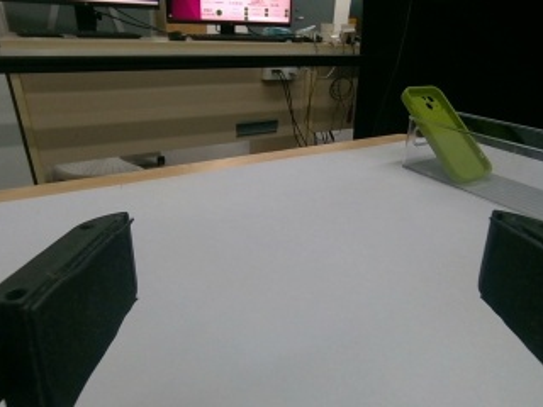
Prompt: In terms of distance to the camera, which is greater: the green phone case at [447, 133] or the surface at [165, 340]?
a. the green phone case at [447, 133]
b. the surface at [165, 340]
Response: a. the green phone case at [447, 133]

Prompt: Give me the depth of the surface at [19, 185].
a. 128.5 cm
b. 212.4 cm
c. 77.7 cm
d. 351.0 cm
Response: a. 128.5 cm

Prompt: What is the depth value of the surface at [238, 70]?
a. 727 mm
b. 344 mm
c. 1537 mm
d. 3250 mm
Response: c. 1537 mm

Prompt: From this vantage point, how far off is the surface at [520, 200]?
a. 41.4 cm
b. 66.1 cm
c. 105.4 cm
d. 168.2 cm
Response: a. 41.4 cm

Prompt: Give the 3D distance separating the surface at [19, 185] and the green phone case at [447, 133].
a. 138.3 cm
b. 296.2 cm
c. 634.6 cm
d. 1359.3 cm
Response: a. 138.3 cm

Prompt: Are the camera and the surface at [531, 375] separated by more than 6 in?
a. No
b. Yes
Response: b. Yes

